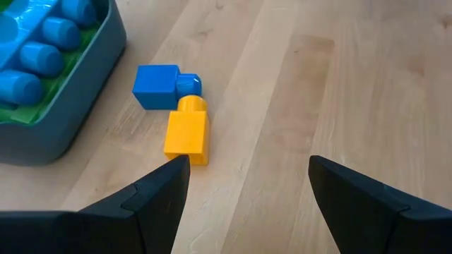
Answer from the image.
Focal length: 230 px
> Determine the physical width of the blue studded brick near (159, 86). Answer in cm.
approx. 4.3 centimeters
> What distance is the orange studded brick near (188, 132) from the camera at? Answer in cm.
approx. 18.5 centimeters
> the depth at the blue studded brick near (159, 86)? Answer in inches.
approx. 8.1 inches
